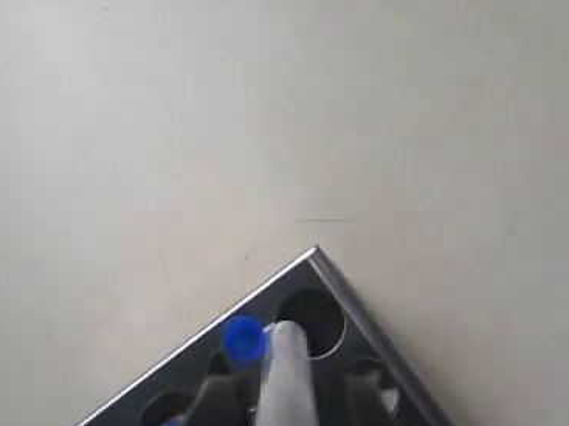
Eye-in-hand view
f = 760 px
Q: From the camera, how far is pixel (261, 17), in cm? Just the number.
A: 34.8
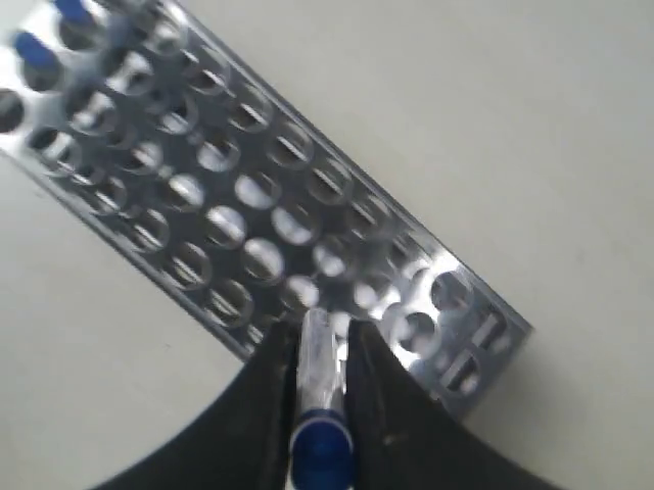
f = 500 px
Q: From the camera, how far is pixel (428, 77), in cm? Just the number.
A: 34.6
